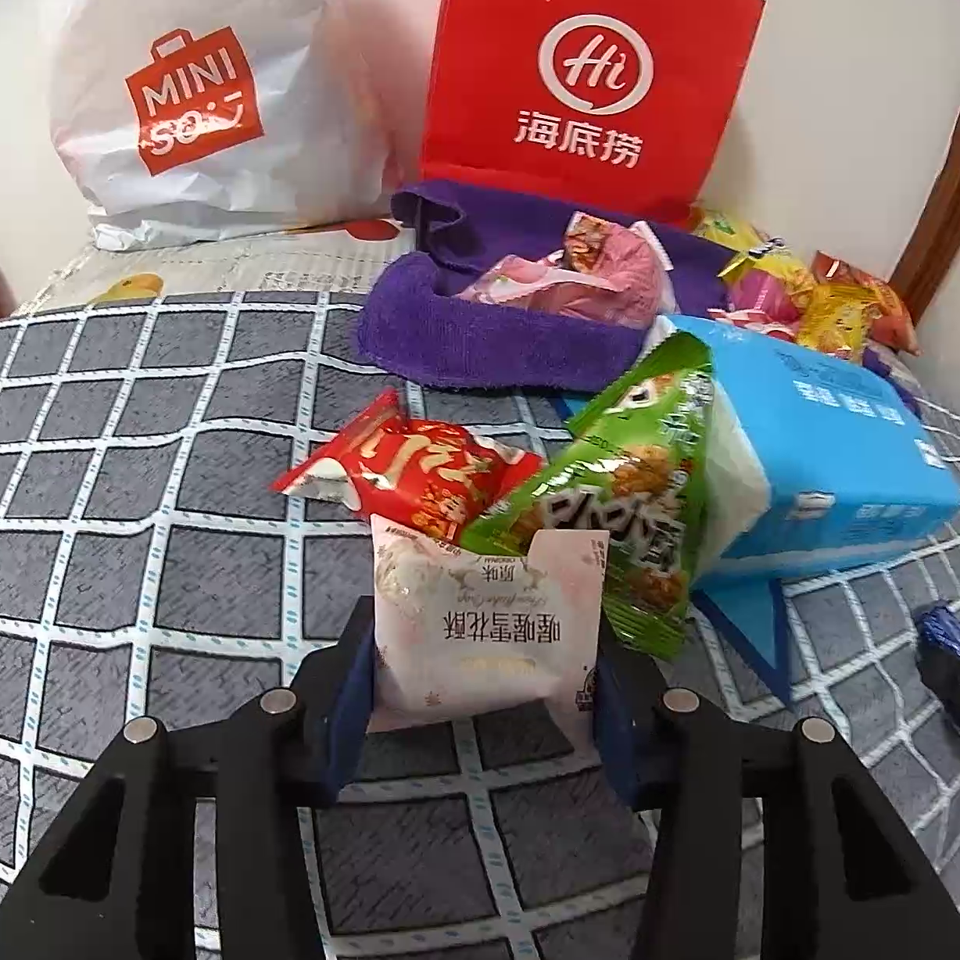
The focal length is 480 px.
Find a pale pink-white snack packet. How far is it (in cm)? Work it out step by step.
Position in the image: (471, 633)
Endpoints: (374, 624), (596, 640)
Span in the image = √((596 − 374)² + (640 − 624)²) = 223 px
Real span ≈ 4.7 cm
Distance = focal length × real span ÷ span in the image = 480 × 4.7 ÷ 223 = 10.1 cm
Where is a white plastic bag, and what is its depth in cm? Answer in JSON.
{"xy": [266, 143], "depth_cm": 22.5}
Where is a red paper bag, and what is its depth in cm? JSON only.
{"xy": [574, 90], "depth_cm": 25.0}
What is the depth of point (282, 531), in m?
0.136
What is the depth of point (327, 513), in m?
0.145
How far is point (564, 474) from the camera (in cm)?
12.0
